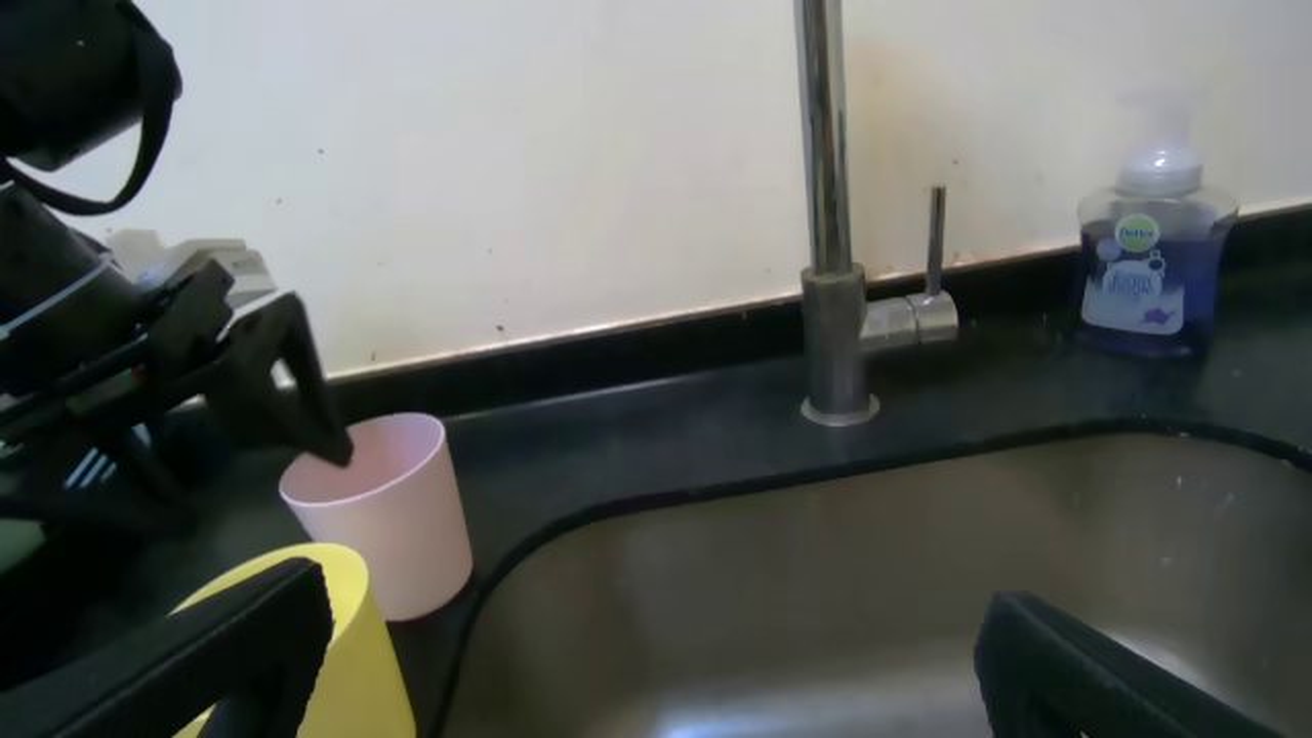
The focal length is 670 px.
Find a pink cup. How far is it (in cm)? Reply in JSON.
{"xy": [376, 505], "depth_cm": 28.9}
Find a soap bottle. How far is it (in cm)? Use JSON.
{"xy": [1159, 218], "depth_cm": 39.2}
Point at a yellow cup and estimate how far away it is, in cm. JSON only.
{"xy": [361, 683], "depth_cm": 22.0}
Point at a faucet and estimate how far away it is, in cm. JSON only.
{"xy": [853, 329], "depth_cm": 38.9}
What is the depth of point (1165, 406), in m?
0.363
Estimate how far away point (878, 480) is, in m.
0.366
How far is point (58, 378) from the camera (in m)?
0.234
